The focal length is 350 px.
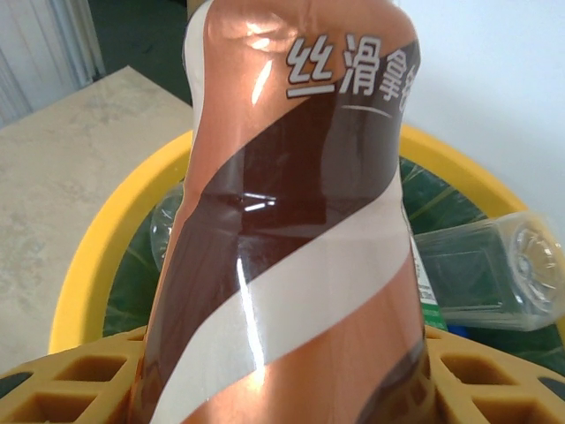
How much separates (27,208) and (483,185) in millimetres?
554

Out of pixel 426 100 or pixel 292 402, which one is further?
pixel 426 100

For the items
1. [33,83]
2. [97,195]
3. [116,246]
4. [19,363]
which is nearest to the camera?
[116,246]

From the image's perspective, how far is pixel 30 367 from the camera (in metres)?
0.063

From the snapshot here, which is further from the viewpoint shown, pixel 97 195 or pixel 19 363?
pixel 97 195

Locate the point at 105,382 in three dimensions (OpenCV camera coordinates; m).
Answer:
(-0.032, 0.032, 0.064)

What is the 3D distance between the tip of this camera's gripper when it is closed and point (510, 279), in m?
0.140

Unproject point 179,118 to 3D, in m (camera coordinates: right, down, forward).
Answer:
(-0.185, -0.167, 0.638)

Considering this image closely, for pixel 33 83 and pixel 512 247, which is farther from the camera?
pixel 33 83

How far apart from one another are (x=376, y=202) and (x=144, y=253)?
16.0 centimetres

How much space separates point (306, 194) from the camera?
6.0 cm

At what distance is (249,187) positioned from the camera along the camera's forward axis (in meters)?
0.060

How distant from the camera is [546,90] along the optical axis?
13.60 inches

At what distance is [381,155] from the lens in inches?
2.62

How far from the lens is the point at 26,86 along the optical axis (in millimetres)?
614

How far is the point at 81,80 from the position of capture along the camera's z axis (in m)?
0.692

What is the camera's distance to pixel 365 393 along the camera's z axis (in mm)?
50

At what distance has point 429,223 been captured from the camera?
0.266 m

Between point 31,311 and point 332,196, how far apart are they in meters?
0.484

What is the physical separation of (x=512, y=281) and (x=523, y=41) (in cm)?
28.0

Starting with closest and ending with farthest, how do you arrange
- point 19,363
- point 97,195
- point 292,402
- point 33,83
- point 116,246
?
point 292,402, point 116,246, point 19,363, point 97,195, point 33,83

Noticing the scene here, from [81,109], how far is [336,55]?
670mm

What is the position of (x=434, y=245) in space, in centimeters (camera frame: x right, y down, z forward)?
(9.3, 2.1, 20.9)

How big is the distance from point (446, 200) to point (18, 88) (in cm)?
71.1

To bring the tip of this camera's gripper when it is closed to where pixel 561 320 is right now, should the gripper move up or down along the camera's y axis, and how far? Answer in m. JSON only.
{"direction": "down", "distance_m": 0.029}

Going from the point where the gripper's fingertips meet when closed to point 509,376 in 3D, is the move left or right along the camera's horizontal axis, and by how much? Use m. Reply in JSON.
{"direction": "right", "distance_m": 0.040}

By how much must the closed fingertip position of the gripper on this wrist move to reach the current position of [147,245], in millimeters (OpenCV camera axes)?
(-75, -14, 101)
